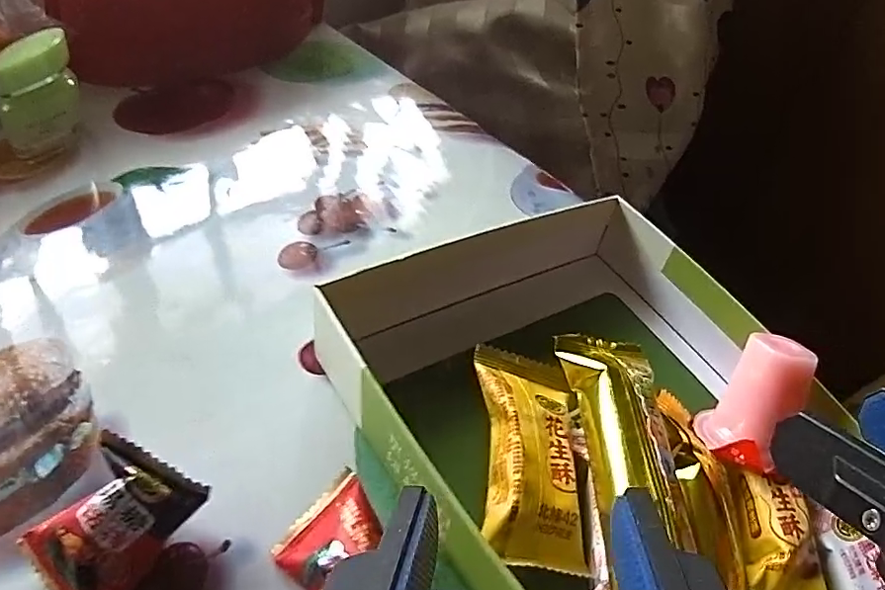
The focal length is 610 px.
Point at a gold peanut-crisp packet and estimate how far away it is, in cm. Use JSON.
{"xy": [531, 492], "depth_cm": 17.2}
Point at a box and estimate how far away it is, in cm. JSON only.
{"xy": [399, 327], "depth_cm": 23.1}
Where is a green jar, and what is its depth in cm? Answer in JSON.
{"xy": [37, 91], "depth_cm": 23.7}
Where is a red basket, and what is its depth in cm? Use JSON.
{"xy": [190, 2], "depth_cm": 29.8}
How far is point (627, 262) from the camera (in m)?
0.28
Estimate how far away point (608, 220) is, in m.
0.27
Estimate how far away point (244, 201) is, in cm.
26.6
